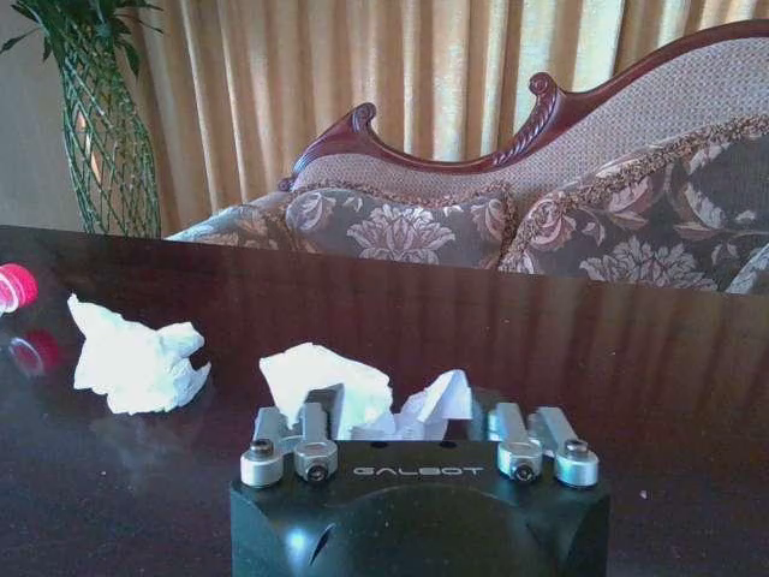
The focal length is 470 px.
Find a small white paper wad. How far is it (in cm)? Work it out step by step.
Location: (133, 354)
Edge pixels: (120, 412), (141, 323)
Apparent size = sqrt((141 - 120)^2 + (412 - 323)^2) = 91 px
True size ≈ 5.0 cm
Depth = focal length * true size / apparent size = 470 * 5.0 / 91 = 25.8 cm
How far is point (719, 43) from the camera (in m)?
1.225
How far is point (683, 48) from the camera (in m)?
1.264
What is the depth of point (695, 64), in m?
1.246
